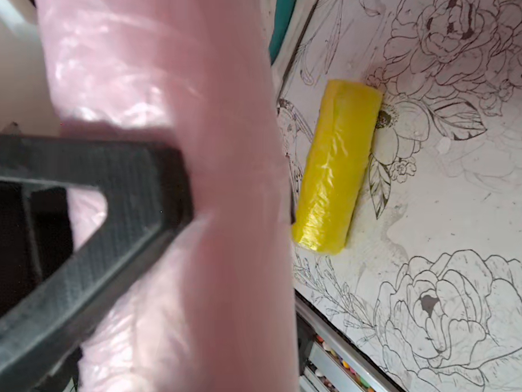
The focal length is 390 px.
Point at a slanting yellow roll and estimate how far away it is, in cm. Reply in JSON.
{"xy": [336, 155], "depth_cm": 32.8}
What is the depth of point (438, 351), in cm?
29.7
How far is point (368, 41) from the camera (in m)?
0.353
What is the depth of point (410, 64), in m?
0.318
